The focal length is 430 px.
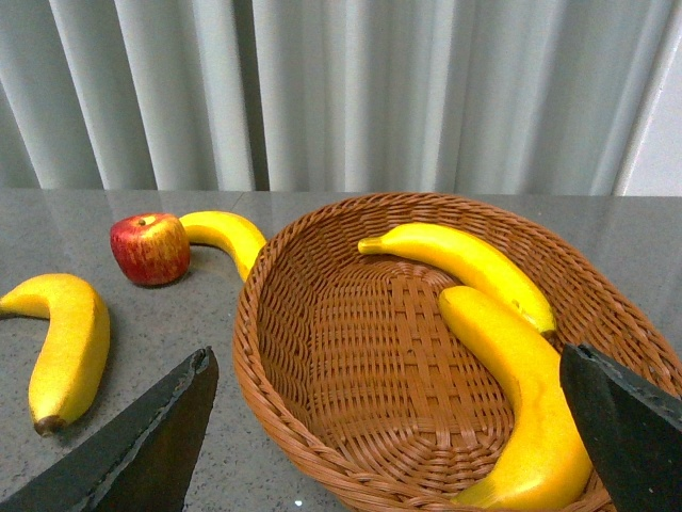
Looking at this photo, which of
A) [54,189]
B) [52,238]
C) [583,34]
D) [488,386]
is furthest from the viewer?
[54,189]

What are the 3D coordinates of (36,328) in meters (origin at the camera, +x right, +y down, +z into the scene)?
(-0.260, 0.057, 0.358)

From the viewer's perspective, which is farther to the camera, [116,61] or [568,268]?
[116,61]

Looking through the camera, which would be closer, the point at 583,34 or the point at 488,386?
the point at 488,386

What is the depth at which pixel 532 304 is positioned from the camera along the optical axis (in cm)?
32.3

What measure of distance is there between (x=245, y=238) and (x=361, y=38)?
1.013 feet

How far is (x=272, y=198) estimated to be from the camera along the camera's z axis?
0.61 meters

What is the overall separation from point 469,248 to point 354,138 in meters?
0.30

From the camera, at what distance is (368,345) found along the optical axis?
0.32 metres

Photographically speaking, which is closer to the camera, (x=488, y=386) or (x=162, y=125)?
(x=488, y=386)

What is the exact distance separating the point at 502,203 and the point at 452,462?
453mm

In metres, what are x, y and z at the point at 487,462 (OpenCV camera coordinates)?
(0.084, 0.115, 0.242)

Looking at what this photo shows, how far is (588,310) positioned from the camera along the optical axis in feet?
0.99

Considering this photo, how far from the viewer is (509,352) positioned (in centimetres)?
27.3

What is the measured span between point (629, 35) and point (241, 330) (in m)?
0.61

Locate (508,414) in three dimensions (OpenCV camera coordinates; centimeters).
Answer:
(10.6, 9.7, 26.7)

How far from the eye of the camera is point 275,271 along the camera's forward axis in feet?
1.08

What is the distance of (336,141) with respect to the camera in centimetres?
63.3

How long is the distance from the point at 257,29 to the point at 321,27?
89mm

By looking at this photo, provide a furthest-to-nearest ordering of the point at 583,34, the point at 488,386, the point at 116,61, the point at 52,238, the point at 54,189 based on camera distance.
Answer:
1. the point at 54,189
2. the point at 116,61
3. the point at 583,34
4. the point at 52,238
5. the point at 488,386

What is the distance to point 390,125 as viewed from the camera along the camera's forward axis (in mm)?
629

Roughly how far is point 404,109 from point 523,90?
16.5 centimetres

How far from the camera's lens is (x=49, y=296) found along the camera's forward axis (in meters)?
0.34
